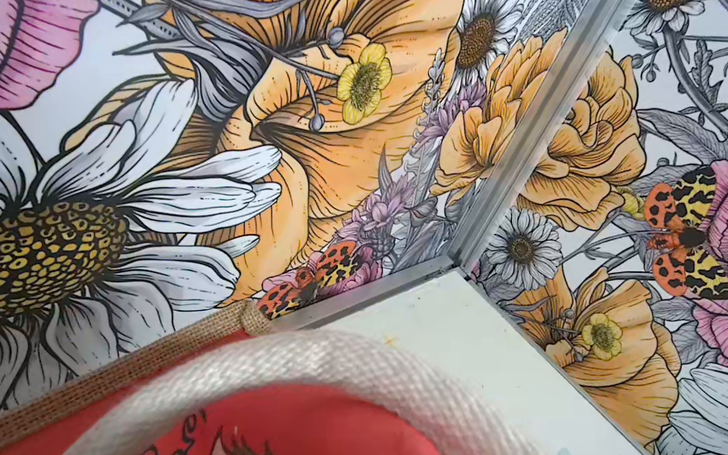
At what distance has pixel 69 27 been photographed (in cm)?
25.1

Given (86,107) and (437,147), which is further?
(437,147)

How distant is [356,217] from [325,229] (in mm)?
42

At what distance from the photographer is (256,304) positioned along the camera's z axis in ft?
1.630

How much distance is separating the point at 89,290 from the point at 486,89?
424mm

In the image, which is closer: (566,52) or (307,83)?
(307,83)

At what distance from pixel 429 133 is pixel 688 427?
0.513m

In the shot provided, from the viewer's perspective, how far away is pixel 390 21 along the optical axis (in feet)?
1.258

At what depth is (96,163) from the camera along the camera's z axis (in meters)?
0.299

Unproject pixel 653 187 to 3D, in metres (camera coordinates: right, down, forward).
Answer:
(0.377, -0.049, 0.576)

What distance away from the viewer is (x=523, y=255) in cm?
71.6

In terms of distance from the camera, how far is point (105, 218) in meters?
0.324

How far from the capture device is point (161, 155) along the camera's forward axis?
32.3 cm

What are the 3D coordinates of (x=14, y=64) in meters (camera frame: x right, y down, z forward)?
(-0.158, -0.069, 0.246)

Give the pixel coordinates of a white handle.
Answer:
(348, 366)

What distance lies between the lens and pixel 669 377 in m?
0.587

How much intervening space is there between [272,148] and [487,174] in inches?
15.72
